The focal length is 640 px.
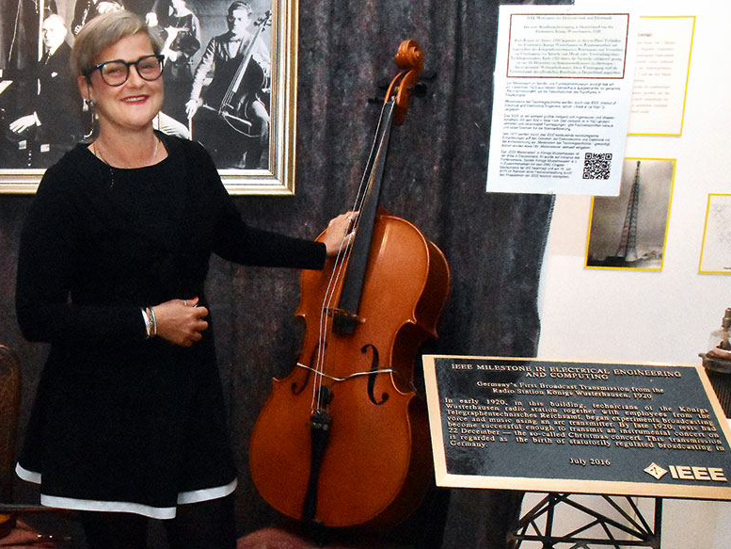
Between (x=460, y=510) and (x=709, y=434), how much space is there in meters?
0.87

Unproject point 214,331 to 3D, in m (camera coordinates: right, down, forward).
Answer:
(-0.49, 0.18, 2.09)

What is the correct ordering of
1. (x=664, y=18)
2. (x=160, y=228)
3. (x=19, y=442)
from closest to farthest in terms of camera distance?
(x=160, y=228) → (x=664, y=18) → (x=19, y=442)

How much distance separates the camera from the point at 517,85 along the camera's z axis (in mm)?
1840

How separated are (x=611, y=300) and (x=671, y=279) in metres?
0.18

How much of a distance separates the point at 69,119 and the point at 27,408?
3.23 feet

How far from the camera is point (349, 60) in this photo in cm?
195

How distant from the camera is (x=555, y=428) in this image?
136 cm

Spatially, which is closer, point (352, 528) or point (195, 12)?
point (352, 528)

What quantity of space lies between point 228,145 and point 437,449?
1174 millimetres

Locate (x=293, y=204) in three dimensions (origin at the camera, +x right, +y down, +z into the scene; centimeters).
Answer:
(-23, -22, 204)

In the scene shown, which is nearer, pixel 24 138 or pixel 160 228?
pixel 160 228

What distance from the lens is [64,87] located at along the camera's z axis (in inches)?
79.3

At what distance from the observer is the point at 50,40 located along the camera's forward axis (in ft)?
6.55

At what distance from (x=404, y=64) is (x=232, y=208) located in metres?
0.59

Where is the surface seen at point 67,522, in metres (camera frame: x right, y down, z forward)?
(-1.05, 0.87, 2.24)

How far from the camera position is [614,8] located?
1.78 m

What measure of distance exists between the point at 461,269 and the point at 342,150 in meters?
0.52

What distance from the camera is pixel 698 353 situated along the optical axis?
1.92m

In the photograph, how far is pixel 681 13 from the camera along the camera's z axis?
1796 millimetres

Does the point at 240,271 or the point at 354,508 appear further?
the point at 240,271

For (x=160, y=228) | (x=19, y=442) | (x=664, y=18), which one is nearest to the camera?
(x=160, y=228)

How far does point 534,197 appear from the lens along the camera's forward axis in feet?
6.24
